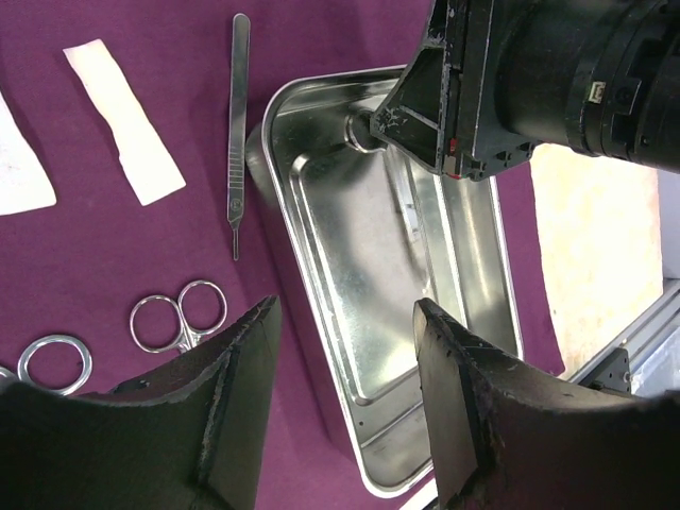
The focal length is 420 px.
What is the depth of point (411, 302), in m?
0.304
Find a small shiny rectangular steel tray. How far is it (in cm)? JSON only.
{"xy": [372, 234], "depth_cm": 27.9}
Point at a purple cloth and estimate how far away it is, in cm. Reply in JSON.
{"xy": [81, 257], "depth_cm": 18.5}
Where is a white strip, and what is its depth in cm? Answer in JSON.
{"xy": [152, 172], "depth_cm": 19.9}
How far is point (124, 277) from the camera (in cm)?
19.6
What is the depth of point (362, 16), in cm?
26.2
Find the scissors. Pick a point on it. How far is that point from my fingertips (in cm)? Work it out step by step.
Where the fingertips would meet: pixel (348, 309), depth ≈ 14.9 cm
Scissors: pixel (189, 337), depth ≈ 21.4 cm
Ahead = object depth - fingertip depth = 21.4 - 14.9 = 6.5 cm
Right of the fingertips ≈ -8.2 cm
Down from the fingertips ≈ 2.3 cm
Distance = sqrt(ahead^2 + right^2 + down^2) = sqrt(6.5^2 + (-8.2)^2 + 2.3^2) = 10.7 cm
